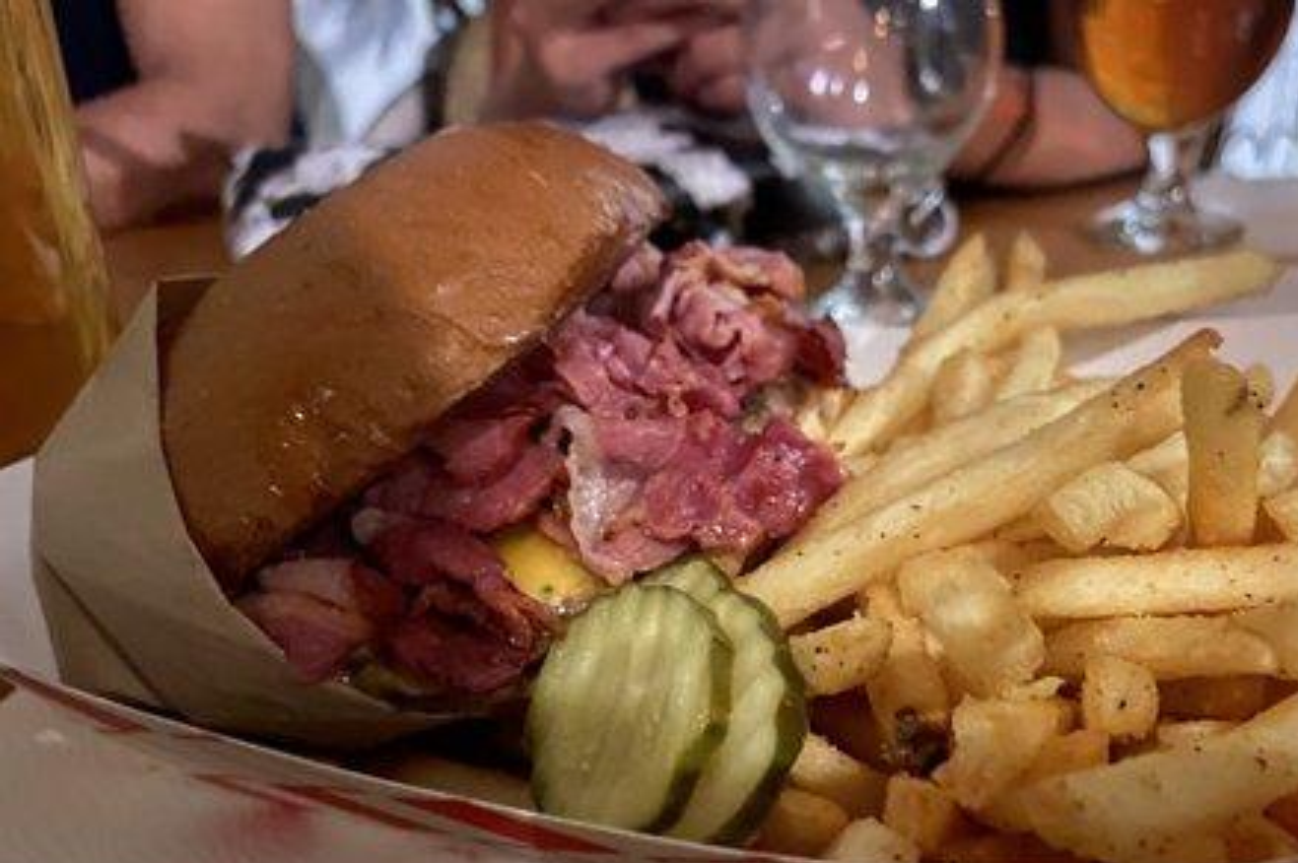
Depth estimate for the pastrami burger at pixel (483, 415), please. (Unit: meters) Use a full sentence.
Seen from the camera, the pastrami burger at pixel (483, 415) lies at a depth of 0.437m.
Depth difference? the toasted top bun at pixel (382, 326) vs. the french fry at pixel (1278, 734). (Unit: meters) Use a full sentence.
Relative to the camera, the toasted top bun at pixel (382, 326) is deeper than the french fry at pixel (1278, 734) by 0.060m.
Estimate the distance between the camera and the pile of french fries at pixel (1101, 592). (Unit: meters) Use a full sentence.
The range from the camera to the pile of french fries at pixel (1101, 592) is 0.381m.
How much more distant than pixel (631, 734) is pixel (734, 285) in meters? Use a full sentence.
The additional distance from the camera to pixel (734, 285), beyond pixel (631, 734), is 0.112m.
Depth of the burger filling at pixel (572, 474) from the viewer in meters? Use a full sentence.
The burger filling at pixel (572, 474) has a depth from the camera of 0.431m.
